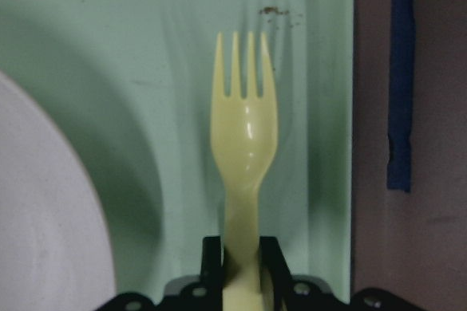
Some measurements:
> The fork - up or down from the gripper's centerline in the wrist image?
up
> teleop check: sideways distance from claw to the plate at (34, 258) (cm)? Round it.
9 cm to the left
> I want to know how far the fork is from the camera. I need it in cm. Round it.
15 cm
